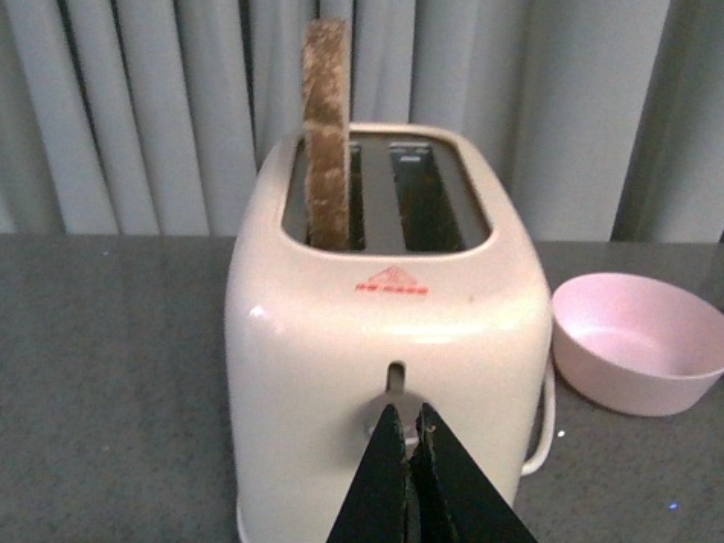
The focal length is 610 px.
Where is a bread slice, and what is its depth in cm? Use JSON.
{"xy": [328, 131], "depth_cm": 25.5}
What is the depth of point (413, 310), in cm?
20.3
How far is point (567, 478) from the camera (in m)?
0.346
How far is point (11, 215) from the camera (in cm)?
59.3
